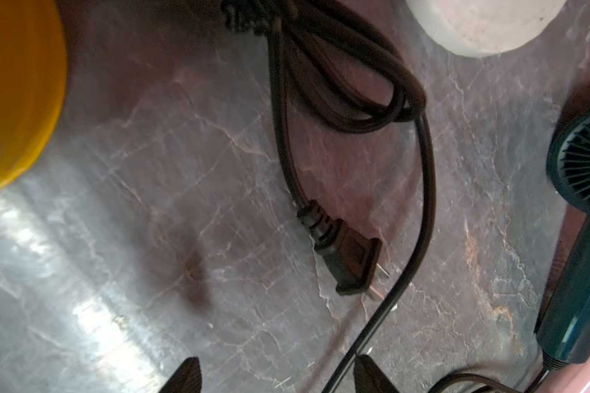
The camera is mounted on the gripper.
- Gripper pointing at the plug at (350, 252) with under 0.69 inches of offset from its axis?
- no
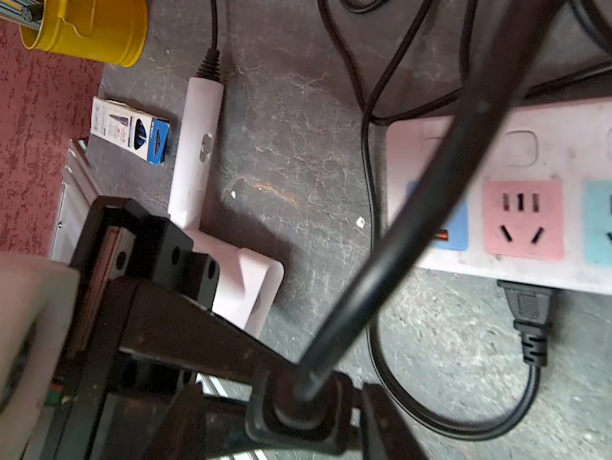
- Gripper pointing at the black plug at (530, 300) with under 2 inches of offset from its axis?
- no
